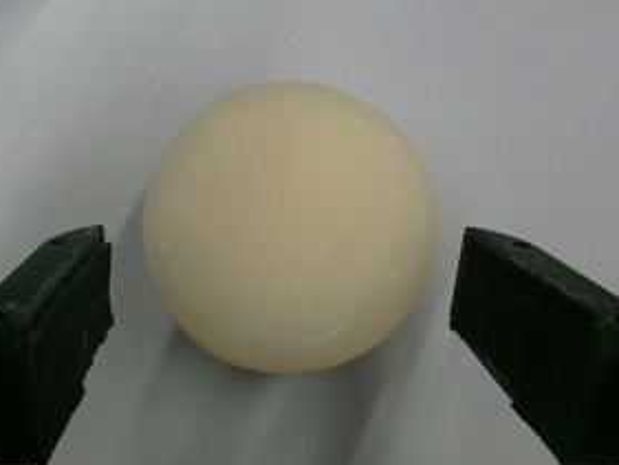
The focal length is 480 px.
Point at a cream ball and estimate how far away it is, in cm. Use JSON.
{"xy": [289, 212], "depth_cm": 9.9}
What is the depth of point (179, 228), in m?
0.101
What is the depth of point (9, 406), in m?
0.066
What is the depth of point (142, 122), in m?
0.149
